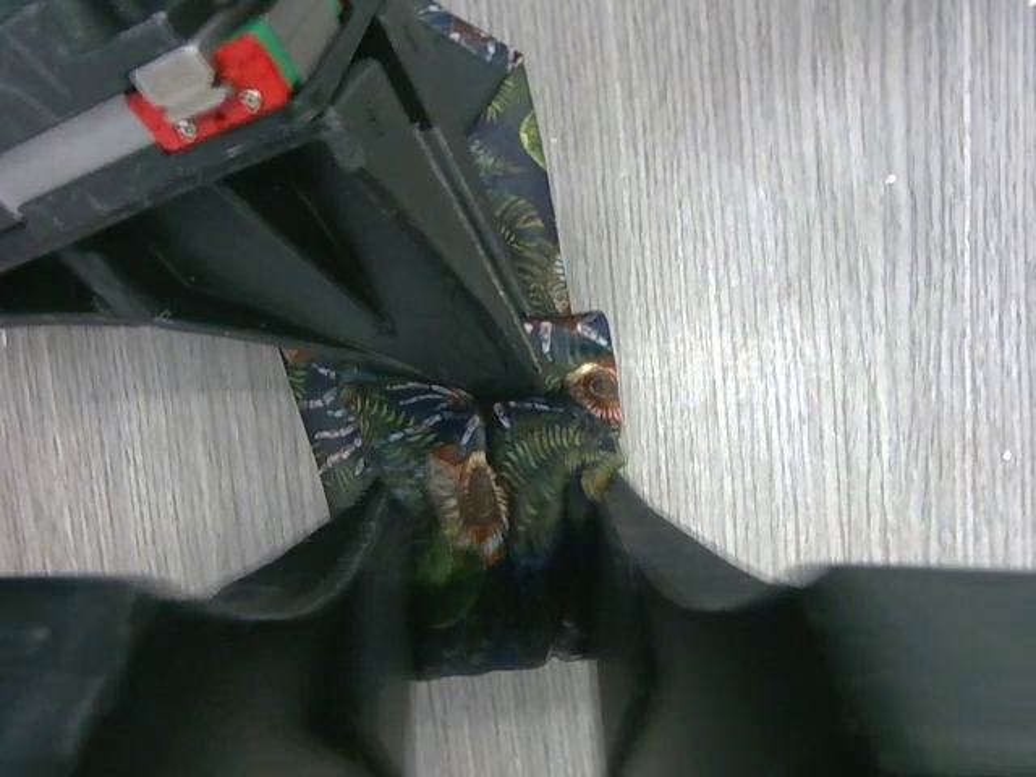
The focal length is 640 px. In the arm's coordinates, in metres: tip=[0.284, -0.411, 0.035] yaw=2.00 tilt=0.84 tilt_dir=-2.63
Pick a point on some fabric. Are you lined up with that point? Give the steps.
Fabric: at (483, 473)
Going straight down, the gripper lands at: (505, 469)
Error right in the picture ≈ -0.002 m
Error up in the picture ≈ 0.003 m
Picture right, in the arm's axes = (cos(yaw), sin(yaw)) = (cos(2.00), sin(2.00)) = (-0.416, 0.909)
Picture up, in the arm's axes = (-sin(yaw), cos(yaw)) = (-0.909, -0.416)
Move = error right · picture right + error up · picture up = -0.002 · (-0.416, 0.909) + 0.003 · (-0.909, -0.416) = (-0.002, -0.003) m
Target = tip + move = (0.284, -0.411) + (-0.002, -0.003) = (0.282, -0.414) m
Length of the move = √((-0.002)² + (-0.003)²) = 0.004 m
Lined up (within 0.02 m)? 0.004 < 0.02, so yes
